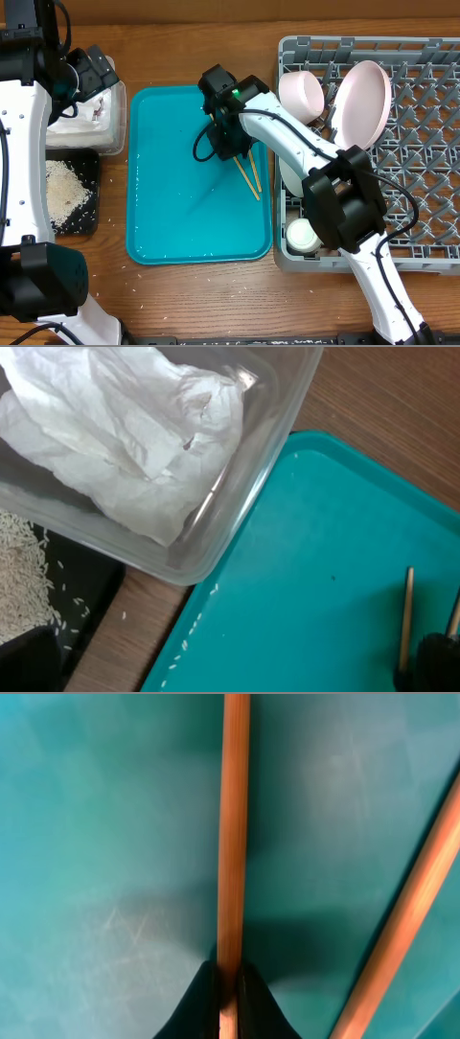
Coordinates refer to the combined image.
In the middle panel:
As seen in the photo, which lies farther from the camera: point (99, 459) or the crumpled white napkin @ (124, 422)?
point (99, 459)
What's the as-the-crow-flies distance from the crumpled white napkin @ (124, 422) to point (176, 644)?
18.9 centimetres
Is point (4, 475) at a shallower depth than point (359, 368)? Reply YES or NO.
YES
Give me the range from the camera to point (329, 629).
35.0 centimetres
Tell which is farther away: point (260, 644) or point (222, 528).
point (260, 644)
In this picture, how far from the camera is point (176, 644)?
32.6 centimetres
